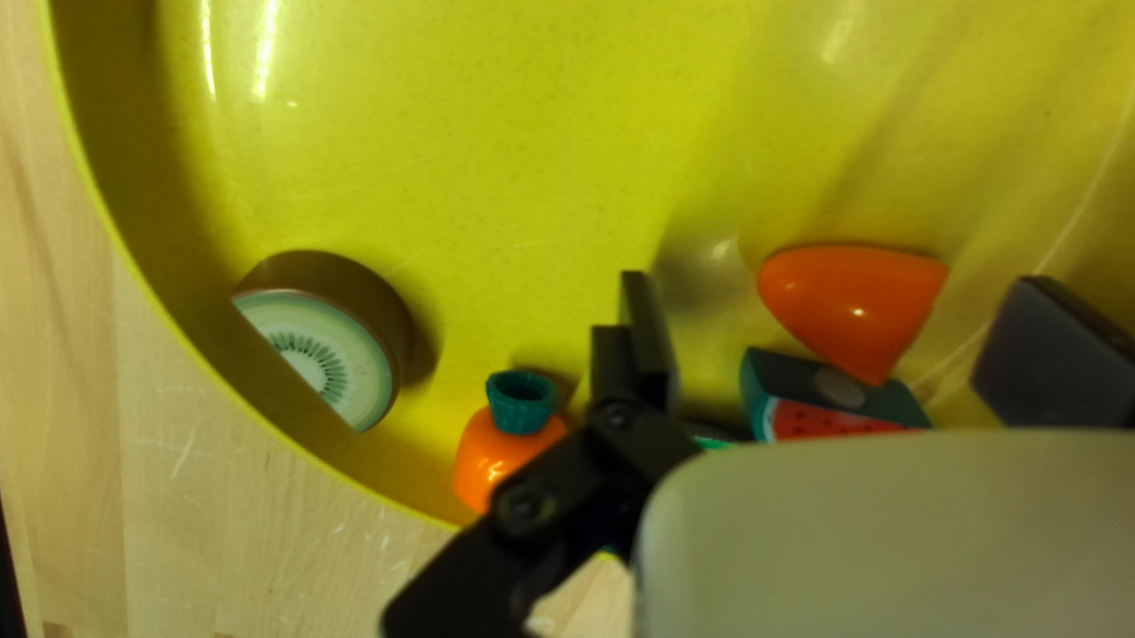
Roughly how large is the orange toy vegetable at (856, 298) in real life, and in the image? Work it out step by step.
Physical span ≈ 4.0 cm
Edges: (772, 257), (919, 330)
Span in pixels = √((919 - 772)² + (330 - 257)²) = 164 px
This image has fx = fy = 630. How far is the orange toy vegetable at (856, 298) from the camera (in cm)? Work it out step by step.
Distance from the camera = focal length × physical span / span in pixels = 630 × 4.0 / 164 = 15.4 cm
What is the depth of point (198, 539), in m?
0.24
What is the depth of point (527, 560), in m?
0.09
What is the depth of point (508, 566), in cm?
8.9
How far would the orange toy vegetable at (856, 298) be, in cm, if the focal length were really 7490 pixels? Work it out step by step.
Distance from the camera = focal length × physical span / span in pixels = 7490 × 4.0 / 164 = 182.7 cm
